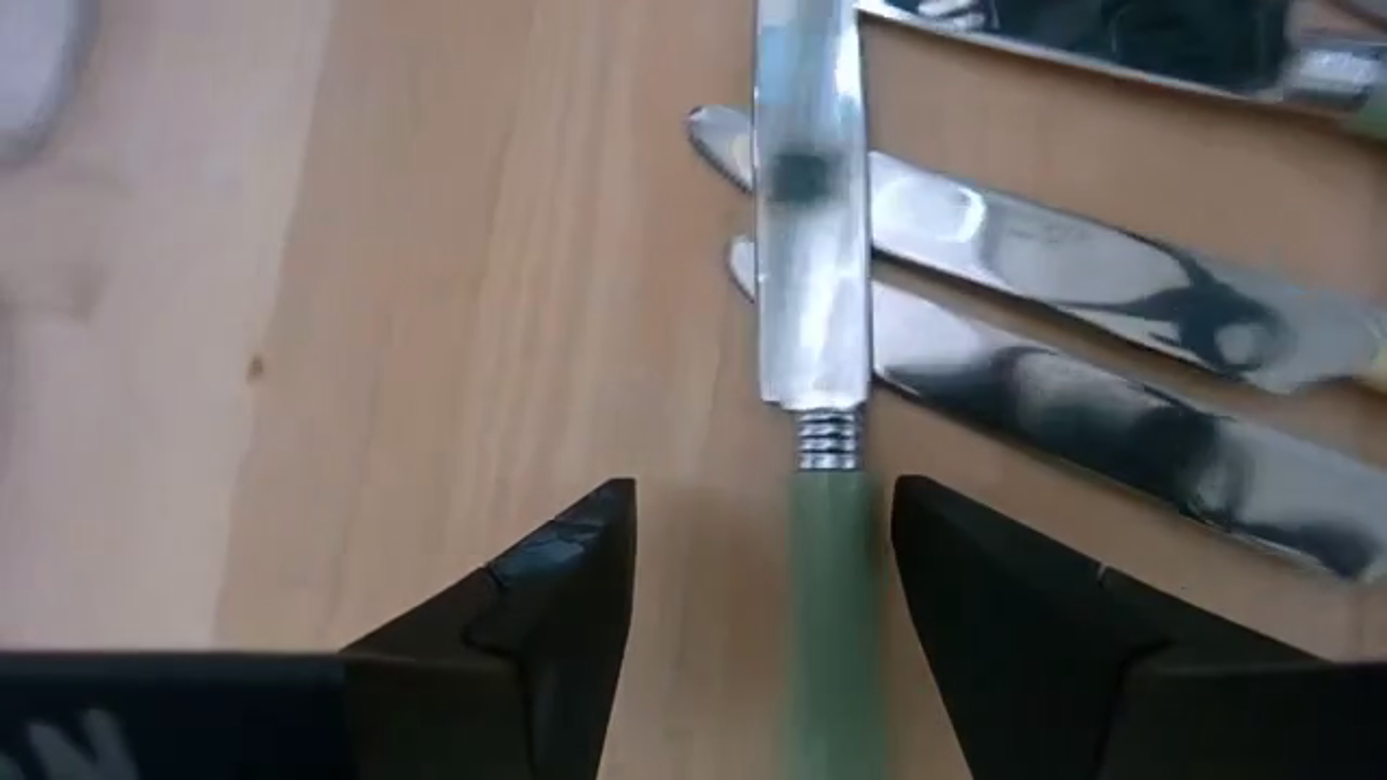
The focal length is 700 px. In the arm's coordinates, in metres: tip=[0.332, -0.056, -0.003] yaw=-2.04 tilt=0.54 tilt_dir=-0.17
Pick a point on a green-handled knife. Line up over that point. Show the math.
Green-handled knife: at (828, 586)
Going straight down, the gripper lands at: (766, 518)
Gap right in the image: about 0.009 m
Gap up in the image: about -0.010 m
Image right, in the arm's axes = (cos(yaw), sin(yaw)) = (cos(-2.04), sin(-2.04)) = (-0.452, -0.892)
Image up, in the arm's axes = (-sin(yaw), cos(yaw)) = (0.892, -0.452)
Move = gap right * image right + gap up * image up = 0.009 * (-0.452, -0.892) + (-0.010) * (0.892, -0.452) = (-0.013, -0.004) m
New position = tip + move = (0.332, -0.056) + (-0.013, -0.004) = (0.319, -0.060) m
Distance to move = sqrt((-0.013)^2 + (-0.004)^2) = 0.014 m
Lined up before moving (within 0.02 m)? 0.014 < 0.02, so yes
